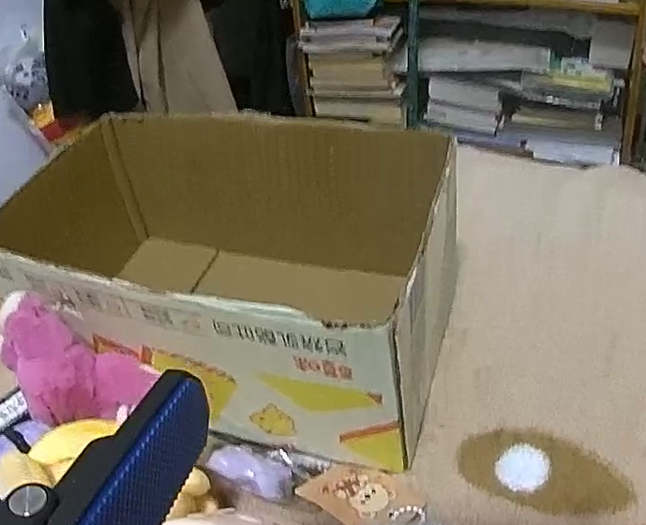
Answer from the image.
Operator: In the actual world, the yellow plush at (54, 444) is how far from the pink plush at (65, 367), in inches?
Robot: Best guess: 1.9 in.
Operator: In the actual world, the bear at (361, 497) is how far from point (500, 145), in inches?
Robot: Best guess: 38.3 in.
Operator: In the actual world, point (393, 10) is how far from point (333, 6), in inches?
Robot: Best guess: 4.7 in.
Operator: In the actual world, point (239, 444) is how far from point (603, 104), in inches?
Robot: Best guess: 39.7 in.
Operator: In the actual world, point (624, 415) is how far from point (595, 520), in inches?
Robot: Best guess: 2.6 in.
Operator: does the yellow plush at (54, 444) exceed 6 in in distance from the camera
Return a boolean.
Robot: true
